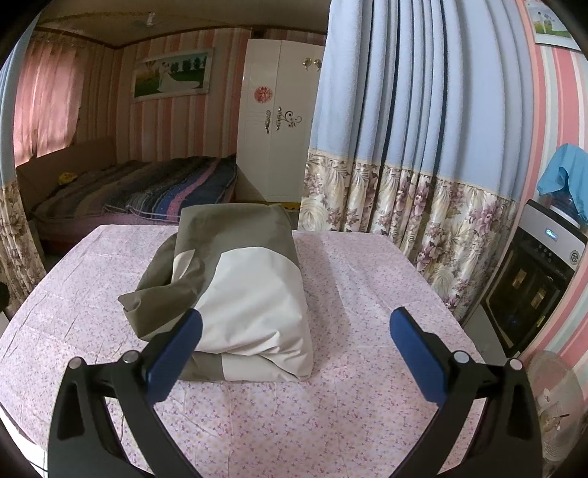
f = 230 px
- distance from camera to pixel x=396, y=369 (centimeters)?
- Maybe 28.7 centimeters.
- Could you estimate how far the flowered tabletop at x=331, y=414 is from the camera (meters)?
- It's roughly 0.227 meters from the lens.
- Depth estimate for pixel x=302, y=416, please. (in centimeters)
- It's 22.3 centimeters away.
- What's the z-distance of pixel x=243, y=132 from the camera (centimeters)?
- Its depth is about 242.1 centimeters.
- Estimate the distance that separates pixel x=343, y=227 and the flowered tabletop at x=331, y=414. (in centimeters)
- Close to 58.1 centimeters.
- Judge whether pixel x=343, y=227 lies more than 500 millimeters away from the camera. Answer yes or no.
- yes
